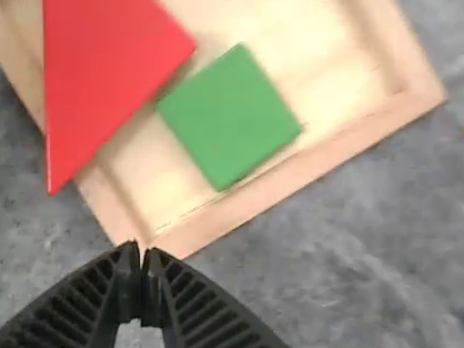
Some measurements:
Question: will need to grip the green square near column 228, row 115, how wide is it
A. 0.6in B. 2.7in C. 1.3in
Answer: C

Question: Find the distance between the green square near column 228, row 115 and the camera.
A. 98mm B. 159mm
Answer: B

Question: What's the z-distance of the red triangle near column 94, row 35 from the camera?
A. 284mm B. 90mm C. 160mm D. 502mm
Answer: C

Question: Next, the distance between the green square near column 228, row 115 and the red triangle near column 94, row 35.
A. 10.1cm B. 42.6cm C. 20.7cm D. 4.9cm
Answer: D

